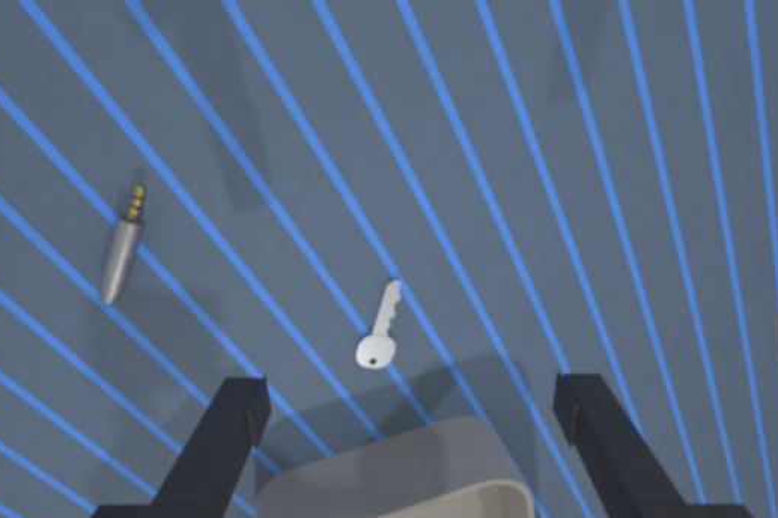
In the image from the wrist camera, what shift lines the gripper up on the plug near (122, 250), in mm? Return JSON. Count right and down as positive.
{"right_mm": -109, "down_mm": -40}
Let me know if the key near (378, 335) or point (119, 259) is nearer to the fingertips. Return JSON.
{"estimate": "key near (378, 335)"}
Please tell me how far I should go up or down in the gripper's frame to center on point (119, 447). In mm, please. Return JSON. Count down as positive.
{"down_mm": 63}
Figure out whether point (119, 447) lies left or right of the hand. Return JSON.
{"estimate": "left"}
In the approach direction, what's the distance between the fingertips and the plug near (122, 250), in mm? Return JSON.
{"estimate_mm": 31}
